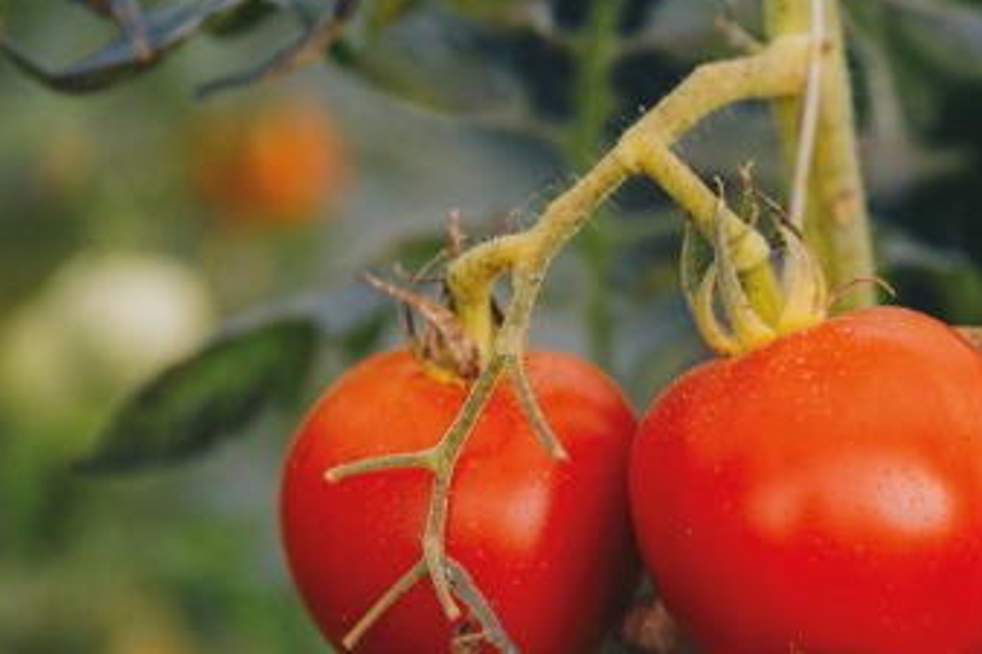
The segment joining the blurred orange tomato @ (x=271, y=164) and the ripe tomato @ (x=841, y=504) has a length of 527 mm.
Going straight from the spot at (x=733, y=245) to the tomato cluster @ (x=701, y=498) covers 47 mm.
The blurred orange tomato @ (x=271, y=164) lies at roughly 1018 mm from the camera.
